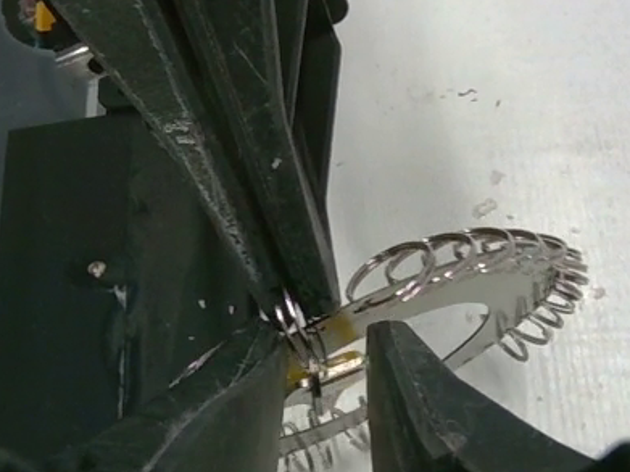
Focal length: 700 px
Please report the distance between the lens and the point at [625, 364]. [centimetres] Roughly 28.7 cm from the viewpoint.
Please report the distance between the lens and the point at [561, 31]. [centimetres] Roughly 34.8 cm from the viewpoint.
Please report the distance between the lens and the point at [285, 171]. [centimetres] Roughly 13.2 cm from the viewpoint.
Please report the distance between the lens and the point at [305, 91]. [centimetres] Roughly 17.1 cm from the viewpoint.
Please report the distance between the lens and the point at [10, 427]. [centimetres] Roughly 33.0 cm from the viewpoint.
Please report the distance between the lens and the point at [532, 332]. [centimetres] Roughly 29.9 cm from the viewpoint.
